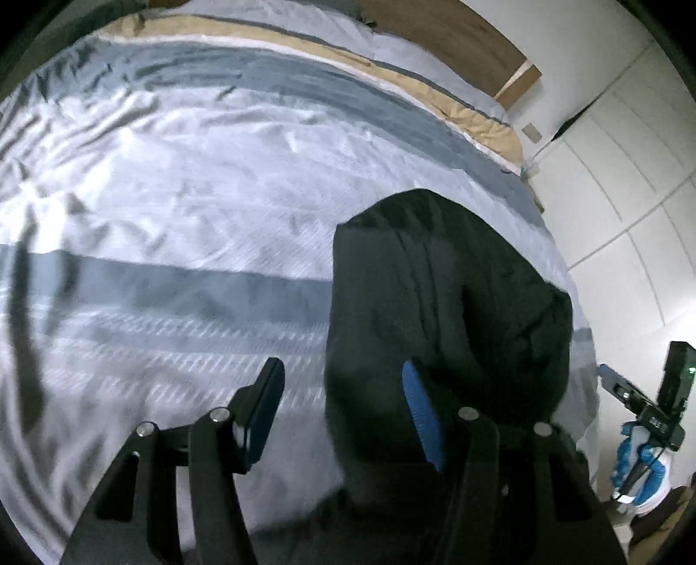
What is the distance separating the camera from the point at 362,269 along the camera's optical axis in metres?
0.153

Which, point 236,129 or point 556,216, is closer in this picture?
point 236,129

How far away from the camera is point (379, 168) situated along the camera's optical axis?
0.345 metres

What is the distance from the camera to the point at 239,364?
17.0 cm

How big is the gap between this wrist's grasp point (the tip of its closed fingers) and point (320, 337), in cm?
7.8

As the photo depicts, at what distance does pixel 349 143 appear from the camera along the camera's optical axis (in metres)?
0.343

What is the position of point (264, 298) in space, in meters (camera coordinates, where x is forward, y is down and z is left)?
(0.200, 0.003, 0.062)

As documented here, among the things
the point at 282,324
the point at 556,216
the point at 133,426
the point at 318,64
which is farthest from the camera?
the point at 556,216

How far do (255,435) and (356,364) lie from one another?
0.272ft

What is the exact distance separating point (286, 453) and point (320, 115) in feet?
1.419

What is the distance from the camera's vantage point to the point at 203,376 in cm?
15.6

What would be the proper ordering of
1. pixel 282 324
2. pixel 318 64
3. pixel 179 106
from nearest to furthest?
pixel 282 324 < pixel 179 106 < pixel 318 64

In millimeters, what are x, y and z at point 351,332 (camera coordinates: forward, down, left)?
(149, 21, -4)

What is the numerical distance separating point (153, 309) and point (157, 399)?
6.4cm

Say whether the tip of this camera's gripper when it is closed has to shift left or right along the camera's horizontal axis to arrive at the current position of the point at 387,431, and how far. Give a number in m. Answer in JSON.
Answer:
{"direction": "right", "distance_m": 0.024}

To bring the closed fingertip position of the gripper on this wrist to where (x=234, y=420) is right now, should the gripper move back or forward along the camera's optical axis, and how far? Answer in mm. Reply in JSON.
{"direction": "back", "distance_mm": 59}

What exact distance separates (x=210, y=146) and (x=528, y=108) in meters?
1.683

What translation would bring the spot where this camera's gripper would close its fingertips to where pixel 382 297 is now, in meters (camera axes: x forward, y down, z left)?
(0.017, -0.033, -0.021)

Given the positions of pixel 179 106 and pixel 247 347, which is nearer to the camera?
pixel 247 347

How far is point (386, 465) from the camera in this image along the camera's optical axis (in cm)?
12.8

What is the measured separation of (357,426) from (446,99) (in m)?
1.007

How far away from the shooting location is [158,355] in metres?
0.147

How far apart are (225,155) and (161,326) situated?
19.1 cm

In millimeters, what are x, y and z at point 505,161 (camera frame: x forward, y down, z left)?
(800, -511, -616)

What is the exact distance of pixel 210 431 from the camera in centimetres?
6.3

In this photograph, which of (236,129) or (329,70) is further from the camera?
(329,70)

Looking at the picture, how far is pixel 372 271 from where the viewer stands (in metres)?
0.151
